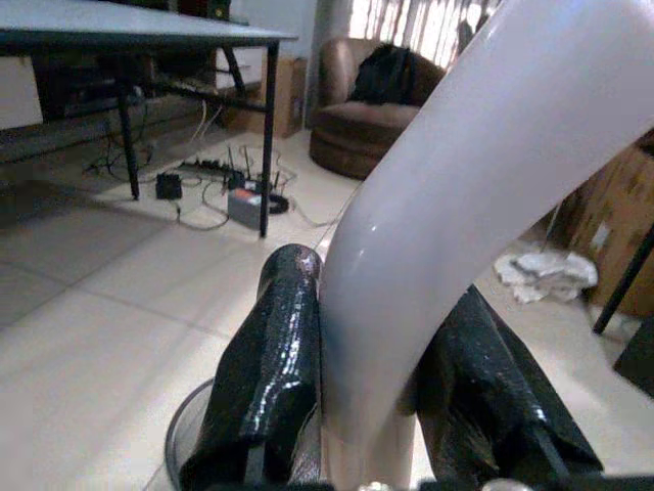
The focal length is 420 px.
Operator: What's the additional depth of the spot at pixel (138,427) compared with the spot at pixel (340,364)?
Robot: about 688 mm
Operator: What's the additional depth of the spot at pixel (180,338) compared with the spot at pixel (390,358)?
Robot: about 872 mm
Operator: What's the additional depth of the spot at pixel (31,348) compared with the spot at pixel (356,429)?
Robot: about 788 mm
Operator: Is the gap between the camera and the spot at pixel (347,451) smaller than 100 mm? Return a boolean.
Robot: true
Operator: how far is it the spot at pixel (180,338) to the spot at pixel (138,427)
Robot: about 218 mm
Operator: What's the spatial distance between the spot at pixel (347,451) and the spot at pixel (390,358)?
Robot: about 25 mm
